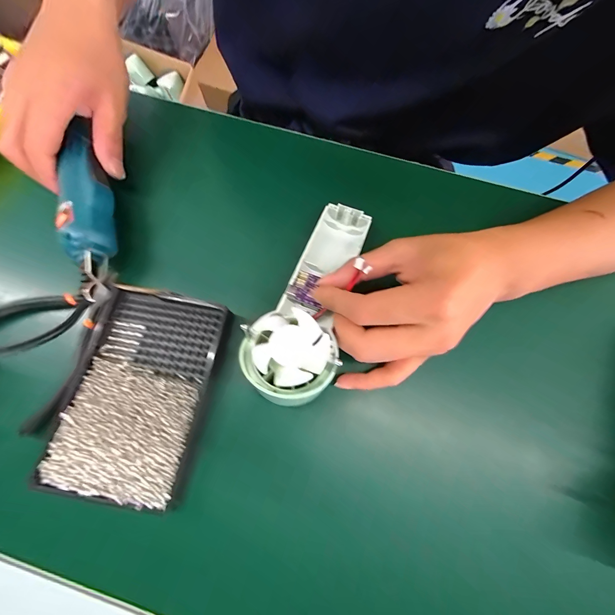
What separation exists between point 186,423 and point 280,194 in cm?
27.5

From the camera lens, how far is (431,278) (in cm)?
16.1

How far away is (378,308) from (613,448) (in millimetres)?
247

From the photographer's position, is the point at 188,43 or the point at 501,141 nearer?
the point at 501,141

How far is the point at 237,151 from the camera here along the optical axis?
12.90 inches

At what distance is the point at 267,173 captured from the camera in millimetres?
342

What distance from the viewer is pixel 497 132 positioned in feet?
0.930

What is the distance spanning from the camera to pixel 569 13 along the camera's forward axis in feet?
0.577

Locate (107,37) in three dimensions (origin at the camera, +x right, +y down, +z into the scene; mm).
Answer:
(-161, -217, 225)

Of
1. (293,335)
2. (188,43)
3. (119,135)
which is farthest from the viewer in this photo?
(188,43)

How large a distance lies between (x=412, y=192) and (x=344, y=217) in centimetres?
10.0

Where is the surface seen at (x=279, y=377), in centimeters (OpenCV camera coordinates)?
(-1.7, 4.3, 17.3)

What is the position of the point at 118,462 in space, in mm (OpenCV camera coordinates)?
(-118, 97, 175)

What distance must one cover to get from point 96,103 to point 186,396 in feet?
0.807

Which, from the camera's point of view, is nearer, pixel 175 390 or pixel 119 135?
pixel 175 390

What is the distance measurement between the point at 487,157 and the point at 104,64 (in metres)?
0.379

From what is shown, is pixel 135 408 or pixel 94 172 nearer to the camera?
pixel 135 408

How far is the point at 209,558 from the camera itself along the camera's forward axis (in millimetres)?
395

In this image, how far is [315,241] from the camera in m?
0.237

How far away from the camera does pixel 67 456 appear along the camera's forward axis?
0.574ft

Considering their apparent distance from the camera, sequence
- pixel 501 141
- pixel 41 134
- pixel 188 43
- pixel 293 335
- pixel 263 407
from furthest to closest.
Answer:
pixel 188 43 → pixel 263 407 → pixel 501 141 → pixel 41 134 → pixel 293 335

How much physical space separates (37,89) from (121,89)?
5.8cm

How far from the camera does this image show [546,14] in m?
0.183
